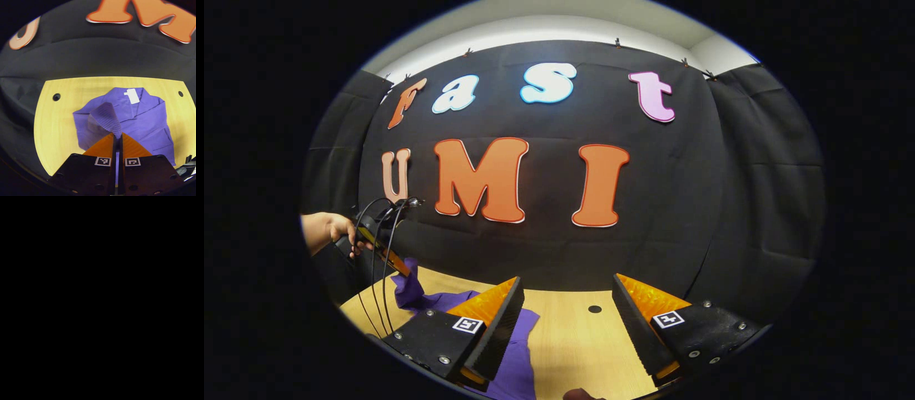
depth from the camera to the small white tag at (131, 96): 45.8 centimetres
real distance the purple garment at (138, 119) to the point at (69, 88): 45.8 centimetres
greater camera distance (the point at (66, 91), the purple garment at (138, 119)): The point at (66, 91)
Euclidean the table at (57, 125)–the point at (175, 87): 85.3 centimetres
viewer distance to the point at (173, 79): 48.8 centimetres
